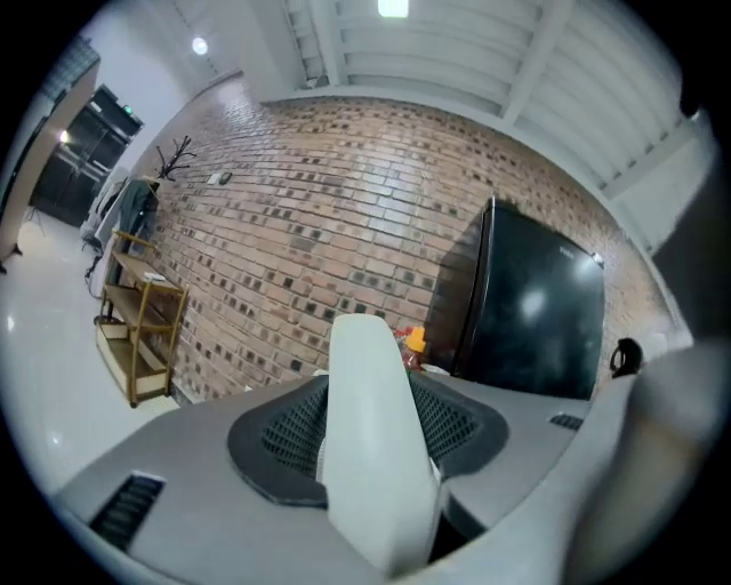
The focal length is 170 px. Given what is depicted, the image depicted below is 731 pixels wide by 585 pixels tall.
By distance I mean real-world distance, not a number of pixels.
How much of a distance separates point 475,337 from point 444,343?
0.340ft

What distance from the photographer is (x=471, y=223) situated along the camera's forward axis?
40.5 centimetres

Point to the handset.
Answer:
(377,446)

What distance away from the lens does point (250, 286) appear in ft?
2.30

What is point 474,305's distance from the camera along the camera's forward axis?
0.938 feet

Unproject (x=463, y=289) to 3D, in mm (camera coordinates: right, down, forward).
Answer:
(210, -4, 353)

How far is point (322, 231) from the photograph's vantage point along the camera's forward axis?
73.2cm

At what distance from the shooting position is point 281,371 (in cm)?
63.8

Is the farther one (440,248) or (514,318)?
(440,248)

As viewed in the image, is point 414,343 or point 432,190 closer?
point 414,343

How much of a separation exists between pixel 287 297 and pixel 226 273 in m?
0.38

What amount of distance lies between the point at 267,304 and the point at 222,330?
0.971 ft

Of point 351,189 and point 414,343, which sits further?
point 351,189

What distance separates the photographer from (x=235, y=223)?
0.76 meters

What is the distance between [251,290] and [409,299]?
0.69m

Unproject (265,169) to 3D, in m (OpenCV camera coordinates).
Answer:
(-0.616, -0.734, 0.821)

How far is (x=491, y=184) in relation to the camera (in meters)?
0.74

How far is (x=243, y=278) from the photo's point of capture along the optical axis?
71.0cm
